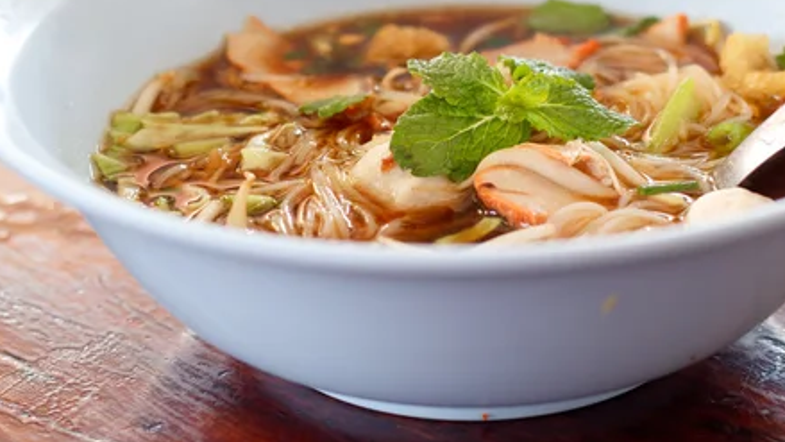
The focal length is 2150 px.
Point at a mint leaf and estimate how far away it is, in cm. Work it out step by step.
Pixel: (492, 113)
Edge pixels: (394, 127), (632, 119)
Size in the image = sqrt((632 - 394)^2 + (127 - 119)^2) = 238 px
Actual size ≈ 4.7 cm
Distance = focal length * actual size / size in the image = 2150 * 4.7 / 238 = 42.5 cm
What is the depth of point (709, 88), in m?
0.47
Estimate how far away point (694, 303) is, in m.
0.36
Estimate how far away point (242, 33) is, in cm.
50.1
